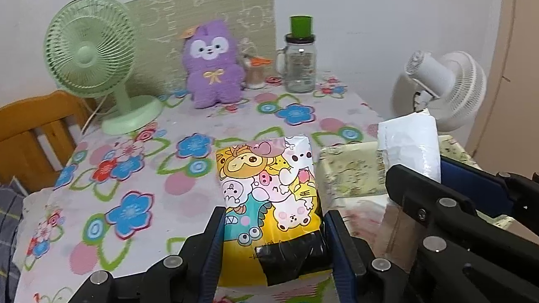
1. Is it false that the cartoon-printed pack at (268, 183) is smaller than the purple plush toy at (215, 78) in real life?
1: yes 2: no
2
2. To shift a digital zoom from framing the green desk fan at (90, 37) to framing the purple plush toy at (215, 78), which horizontal direction must the view pan in the image, left or right?
1: left 2: right
2
3. If this image had been mistakenly mirrored left-to-right, on which side of the green desk fan at (90, 37) would the cartoon-printed pack at (268, 183) appear, right or left?
1: left 2: right
1
4. Considering only the green desk fan at (90, 37) and the cartoon-printed pack at (268, 183), is the green desk fan at (90, 37) in the foreground or the background?
1: the background 2: the foreground
1
5. Under the convention that brightness falls off with distance from the lens in a depth image, which object shows up more brightly, the cartoon-printed pack at (268, 183) or the green desk fan at (90, 37)?
1: the green desk fan 2: the cartoon-printed pack
2
